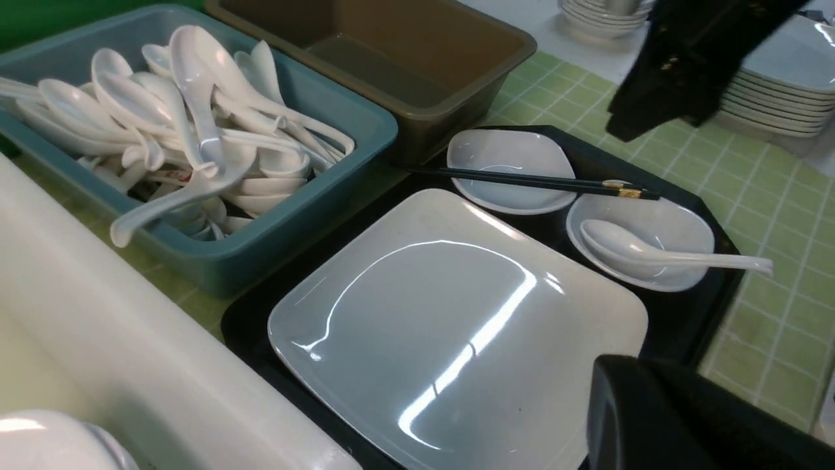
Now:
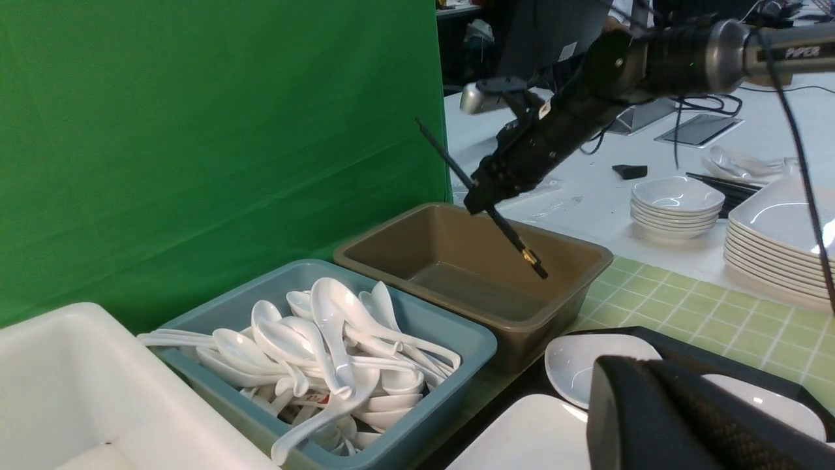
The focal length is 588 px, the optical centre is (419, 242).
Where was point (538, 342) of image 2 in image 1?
[443, 134]
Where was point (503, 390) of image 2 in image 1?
[399, 182]
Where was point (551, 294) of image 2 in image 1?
[462, 82]
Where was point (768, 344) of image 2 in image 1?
[672, 156]
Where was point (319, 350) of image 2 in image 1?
[179, 117]
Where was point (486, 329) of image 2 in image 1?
[388, 113]
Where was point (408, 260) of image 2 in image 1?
[301, 24]
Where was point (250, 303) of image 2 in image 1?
[91, 51]
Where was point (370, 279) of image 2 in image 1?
[251, 38]
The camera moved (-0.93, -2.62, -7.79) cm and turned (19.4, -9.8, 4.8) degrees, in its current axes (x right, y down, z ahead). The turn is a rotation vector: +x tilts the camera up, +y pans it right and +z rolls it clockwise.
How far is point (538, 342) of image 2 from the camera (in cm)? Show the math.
Same point in image 1: (443, 134)
Lens distortion: small
Corrected for the turn = (443, 134) rotated by (-19.4, 9.8, -4.8) degrees = (545, 329)
Shift in y = 329 - 342 = -13 px
Pixels from centre = 329 - 242 = 87 px
Depth = (focal length * move down - pixels from centre * move ahead) / shift = (588 * (-2.62) - 87 * (-7.79)) / (-13) = (-1540.56 - (-677.73)) / (-13) = -862.83 / (-13) = 66.4 cm
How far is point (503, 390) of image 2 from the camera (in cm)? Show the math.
Same point in image 1: (399, 182)
Lens distortion: small
Corrected for the turn = (399, 182) rotated by (-19.4, 9.8, -4.8) degrees = (505, 382)
Shift in y = 382 - 390 = -8 px, too small to triangulate
Estimated depth: about 63.5 cm
